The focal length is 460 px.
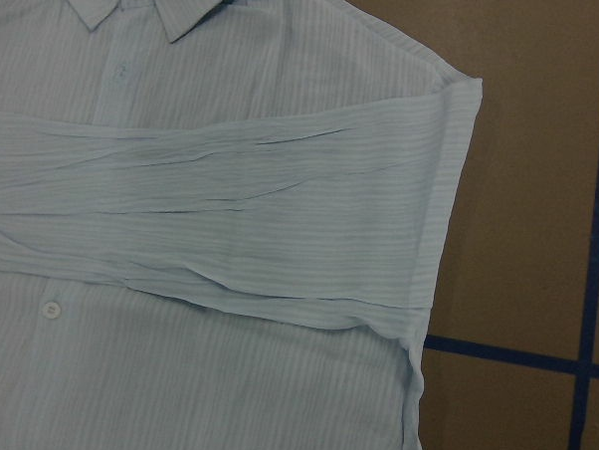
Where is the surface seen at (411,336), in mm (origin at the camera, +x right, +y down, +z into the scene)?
(77, 77, 319)

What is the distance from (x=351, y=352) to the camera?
12.92 inches

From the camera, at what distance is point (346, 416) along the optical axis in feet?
1.06

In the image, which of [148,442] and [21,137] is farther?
[21,137]

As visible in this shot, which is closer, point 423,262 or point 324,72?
point 423,262

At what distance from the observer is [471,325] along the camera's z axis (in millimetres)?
333

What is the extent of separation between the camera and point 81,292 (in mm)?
333

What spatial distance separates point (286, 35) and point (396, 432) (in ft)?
1.00

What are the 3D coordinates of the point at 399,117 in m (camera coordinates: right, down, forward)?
(0.076, -0.081, 0.349)

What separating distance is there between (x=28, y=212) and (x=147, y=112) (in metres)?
0.12

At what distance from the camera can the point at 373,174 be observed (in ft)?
1.13

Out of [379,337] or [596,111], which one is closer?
[379,337]

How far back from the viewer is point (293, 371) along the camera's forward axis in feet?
1.07

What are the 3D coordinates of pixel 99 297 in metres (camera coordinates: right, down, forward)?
(-0.144, 0.052, 0.332)

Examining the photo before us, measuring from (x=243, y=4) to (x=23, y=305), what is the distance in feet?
0.93

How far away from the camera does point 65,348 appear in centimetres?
32.9

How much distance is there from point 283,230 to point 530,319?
0.622 ft

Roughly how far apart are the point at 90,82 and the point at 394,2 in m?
0.25

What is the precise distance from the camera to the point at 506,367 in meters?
0.33

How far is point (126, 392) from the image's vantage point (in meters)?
0.32

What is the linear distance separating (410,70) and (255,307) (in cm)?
21.5
